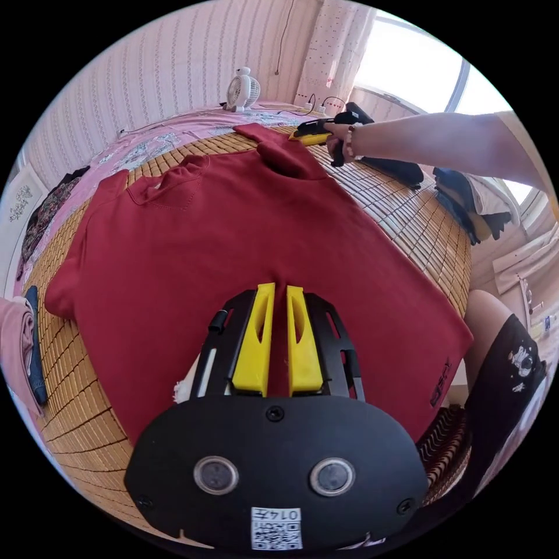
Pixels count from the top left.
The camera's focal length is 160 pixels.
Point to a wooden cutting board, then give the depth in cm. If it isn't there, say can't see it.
can't see it
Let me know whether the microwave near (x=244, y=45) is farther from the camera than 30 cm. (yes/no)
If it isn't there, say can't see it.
can't see it
whats closer to the camera pixel (x=157, y=279) or pixel (x=399, y=248)
Tell me briefly.
Pixel (x=157, y=279) is the nearer one.
